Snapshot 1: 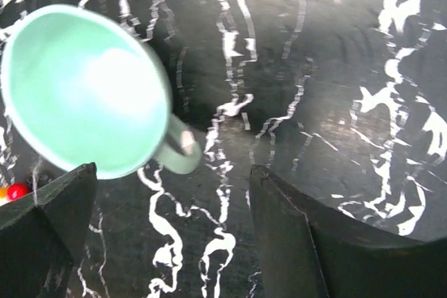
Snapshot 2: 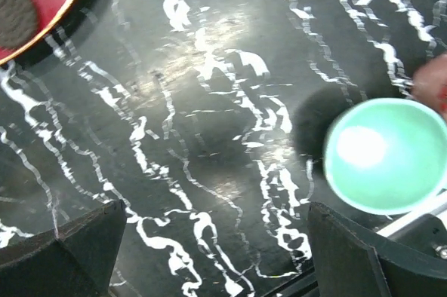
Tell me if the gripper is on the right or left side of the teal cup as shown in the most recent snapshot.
left
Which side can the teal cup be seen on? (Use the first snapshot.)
left
